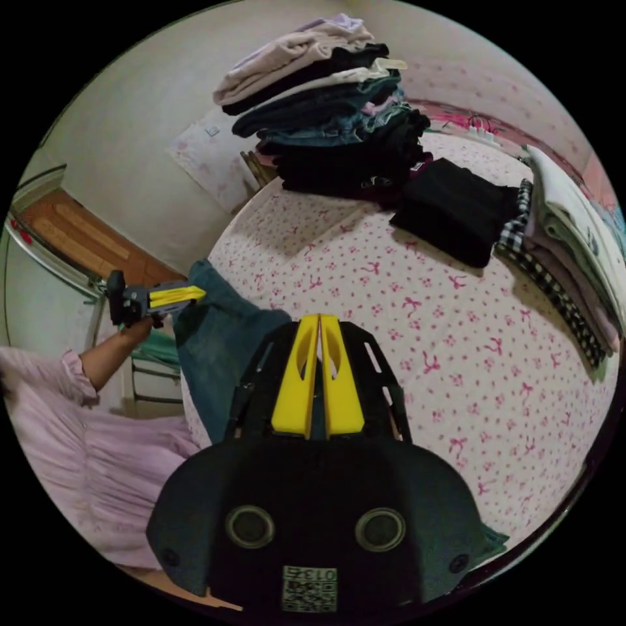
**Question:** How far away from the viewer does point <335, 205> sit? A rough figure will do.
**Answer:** 20 inches

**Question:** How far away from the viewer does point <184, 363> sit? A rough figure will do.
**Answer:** 19 inches

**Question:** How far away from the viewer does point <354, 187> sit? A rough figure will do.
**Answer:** 17 inches

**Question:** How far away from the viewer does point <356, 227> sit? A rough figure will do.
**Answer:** 17 inches

